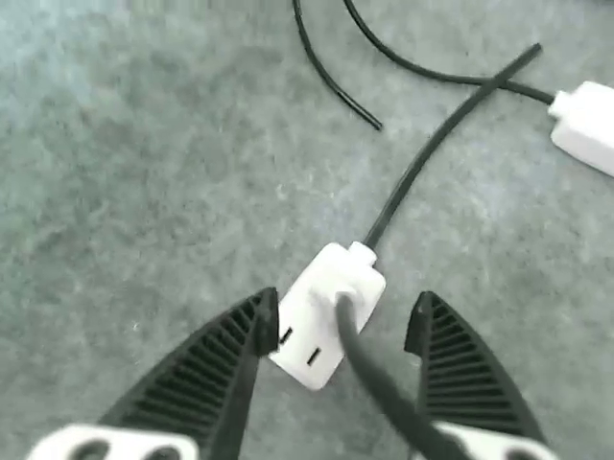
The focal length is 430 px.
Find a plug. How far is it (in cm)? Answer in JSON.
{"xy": [582, 131], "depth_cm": 19.4}
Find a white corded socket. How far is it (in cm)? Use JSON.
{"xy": [310, 354], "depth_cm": 15.3}
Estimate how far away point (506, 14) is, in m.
0.23
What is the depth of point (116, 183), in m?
0.18
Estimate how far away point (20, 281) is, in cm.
16.7
